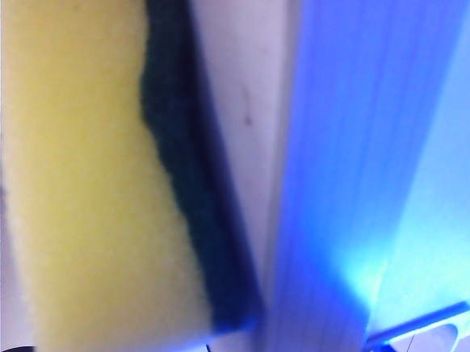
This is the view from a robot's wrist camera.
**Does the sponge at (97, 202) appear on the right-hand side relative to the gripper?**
No.

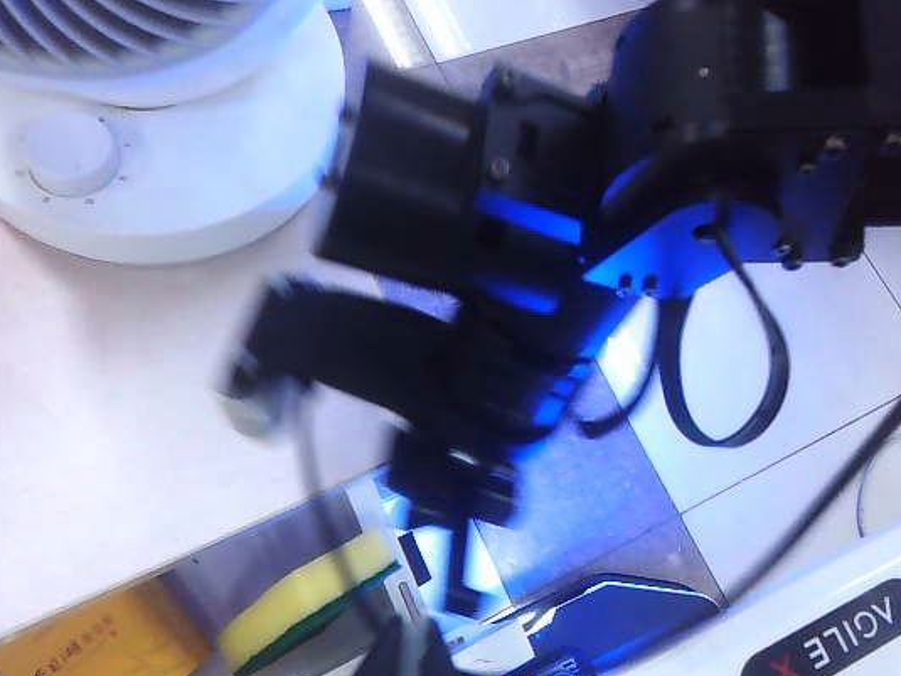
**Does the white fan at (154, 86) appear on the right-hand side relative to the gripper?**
No.

